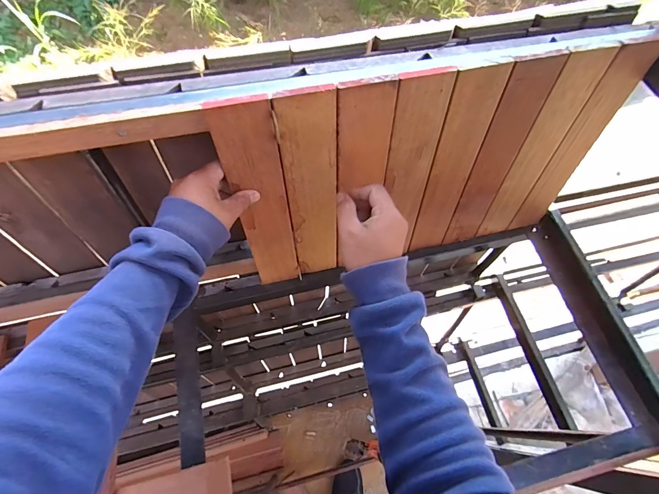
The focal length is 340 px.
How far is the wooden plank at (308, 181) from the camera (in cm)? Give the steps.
Opposite edges: (303, 94), (329, 268)
True size ≈ 24.3 cm
Apparent size = √((329 - 303)² + (268 - 94)²) = 176 px
Depth = focal length · true size / apparent size = 340 · 24.3 / 176 = 46.9 cm
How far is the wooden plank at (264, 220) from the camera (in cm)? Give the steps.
Opposite edges: (236, 104), (268, 283)
True size ≈ 24.5 cm
Apparent size = √((268 - 236)² + (283 - 104)²) = 182 px
Depth = focal length · true size / apparent size = 340 · 24.5 / 182 = 45.8 cm
